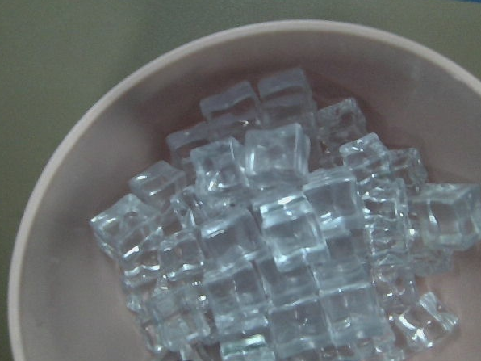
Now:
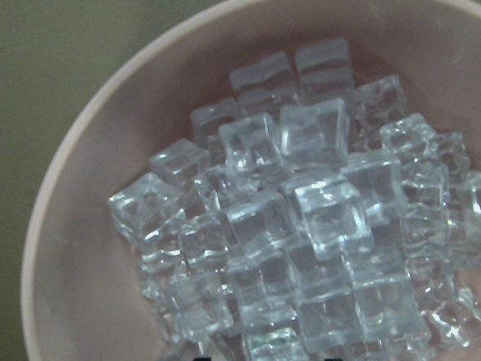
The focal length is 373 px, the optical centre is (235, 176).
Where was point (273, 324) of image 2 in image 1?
[244, 332]
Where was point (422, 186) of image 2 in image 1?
[381, 199]
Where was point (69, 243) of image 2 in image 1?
[54, 262]
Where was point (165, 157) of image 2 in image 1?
[144, 178]
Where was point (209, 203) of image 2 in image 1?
[185, 220]
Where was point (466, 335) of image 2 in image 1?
[430, 337]
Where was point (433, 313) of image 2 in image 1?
[400, 317]
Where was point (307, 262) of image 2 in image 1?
[276, 272]
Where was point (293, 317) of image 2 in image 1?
[265, 325]
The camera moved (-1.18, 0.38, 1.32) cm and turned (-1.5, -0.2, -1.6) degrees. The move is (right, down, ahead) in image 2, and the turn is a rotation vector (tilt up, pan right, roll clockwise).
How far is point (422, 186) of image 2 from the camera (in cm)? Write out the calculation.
Match in image 1: (381, 199)
Lens distortion: small
Without the rotation = (381, 199) rotated by (1.5, 0.2, 1.6) degrees = (382, 193)
Disparity in x = 382 - 422 = -40 px
Pixels from centre = 382 - 235 = 147 px
Depth = (focal length · move right - pixels from centre · move ahead) / disparity = (373 · (-1.18) - 147 · 1.32) / (-40) = (-440.14 - 194.04) / (-40) = -634.18 / (-40) = 15.9 cm
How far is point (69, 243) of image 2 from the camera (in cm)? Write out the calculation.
Match in image 1: (54, 262)
Lens distortion: small
Without the rotation = (54, 262) rotated by (1.5, 0.2, 1.6) degrees = (54, 247)
Disparity in x = 54 - 69 = -15 px
Pixels from centre = 54 - 235 = -181 px
Depth = (focal length · move right - pixels from centre · move ahead) / disparity = (373 · (-1.18) - (-181) · 1.32) / (-15) = (-440.14 - (-238.92)) / (-15) = -201.22 / (-15) = 13.4 cm
